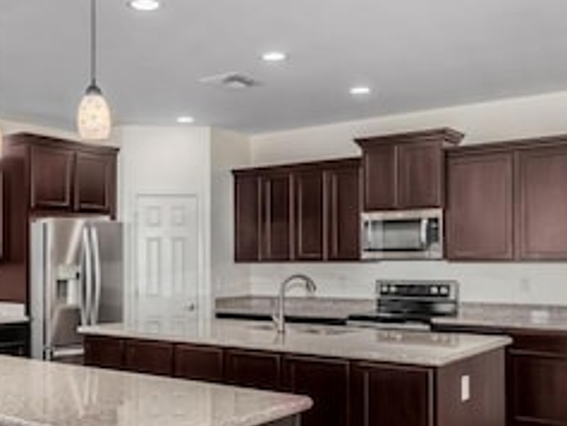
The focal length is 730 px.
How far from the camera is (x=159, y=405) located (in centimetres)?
243

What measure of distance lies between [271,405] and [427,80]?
3.76 metres

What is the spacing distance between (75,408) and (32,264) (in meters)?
4.06

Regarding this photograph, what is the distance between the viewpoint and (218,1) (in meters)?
3.78

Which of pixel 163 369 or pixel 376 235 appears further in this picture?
pixel 376 235

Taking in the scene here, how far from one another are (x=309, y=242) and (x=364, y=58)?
2.54 metres

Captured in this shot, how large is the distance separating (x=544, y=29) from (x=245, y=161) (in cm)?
419

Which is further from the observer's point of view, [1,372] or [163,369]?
[163,369]

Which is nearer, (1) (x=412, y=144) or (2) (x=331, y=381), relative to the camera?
(2) (x=331, y=381)

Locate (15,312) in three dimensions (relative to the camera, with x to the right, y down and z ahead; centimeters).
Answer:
(-236, 87, 617)

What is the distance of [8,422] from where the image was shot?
85.0 inches

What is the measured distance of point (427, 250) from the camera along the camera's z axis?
20.7 feet

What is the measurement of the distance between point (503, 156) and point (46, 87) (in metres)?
3.63

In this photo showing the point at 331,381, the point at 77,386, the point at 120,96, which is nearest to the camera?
the point at 77,386

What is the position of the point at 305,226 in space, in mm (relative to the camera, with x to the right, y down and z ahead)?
(181, 140, 7196)

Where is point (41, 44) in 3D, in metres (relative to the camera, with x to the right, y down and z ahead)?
(-1.48, -1.02, 4.37)

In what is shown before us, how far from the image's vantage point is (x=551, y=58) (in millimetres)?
5112

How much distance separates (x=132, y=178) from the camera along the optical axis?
284 inches

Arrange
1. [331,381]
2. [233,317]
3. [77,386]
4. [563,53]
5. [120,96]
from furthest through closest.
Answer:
[233,317]
[120,96]
[563,53]
[331,381]
[77,386]

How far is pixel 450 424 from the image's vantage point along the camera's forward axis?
381 cm

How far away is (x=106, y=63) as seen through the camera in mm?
4848

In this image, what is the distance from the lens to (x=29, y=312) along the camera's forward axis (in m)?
6.10

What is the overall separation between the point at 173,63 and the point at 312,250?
278cm
